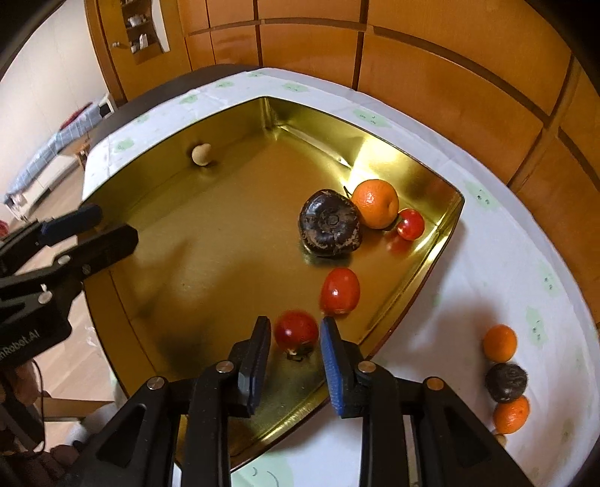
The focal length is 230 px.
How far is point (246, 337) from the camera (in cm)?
15.8
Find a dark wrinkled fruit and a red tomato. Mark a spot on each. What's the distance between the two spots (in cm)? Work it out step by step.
Dark wrinkled fruit: at (328, 220), depth ≈ 16.5 cm
Red tomato: at (340, 291), depth ≈ 14.6 cm
Offset in the image plane ≈ 4.9 cm
Depth offset = 16.5 − 14.6 = 1.9 cm
Total distance = √(offset in the image plane² + depth offset²) = √(4.9² + 1.9²) = 5.3 cm
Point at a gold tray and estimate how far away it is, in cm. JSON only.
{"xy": [219, 257], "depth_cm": 18.8}
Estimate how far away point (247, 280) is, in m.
0.179
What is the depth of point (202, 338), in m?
0.157
